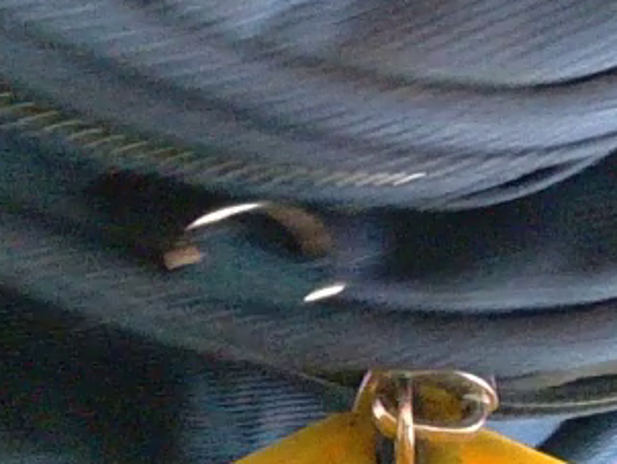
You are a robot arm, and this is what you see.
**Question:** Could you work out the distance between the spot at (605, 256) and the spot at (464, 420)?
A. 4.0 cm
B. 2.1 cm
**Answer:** B

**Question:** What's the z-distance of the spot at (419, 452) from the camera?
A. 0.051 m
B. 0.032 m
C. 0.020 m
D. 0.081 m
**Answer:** D

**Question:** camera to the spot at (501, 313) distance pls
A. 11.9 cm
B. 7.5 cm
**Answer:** B

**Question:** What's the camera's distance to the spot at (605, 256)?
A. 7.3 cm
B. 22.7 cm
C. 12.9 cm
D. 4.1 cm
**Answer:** A

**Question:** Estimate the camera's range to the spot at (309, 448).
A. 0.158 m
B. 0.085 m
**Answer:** B

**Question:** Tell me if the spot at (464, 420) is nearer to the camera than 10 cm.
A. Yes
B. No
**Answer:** A

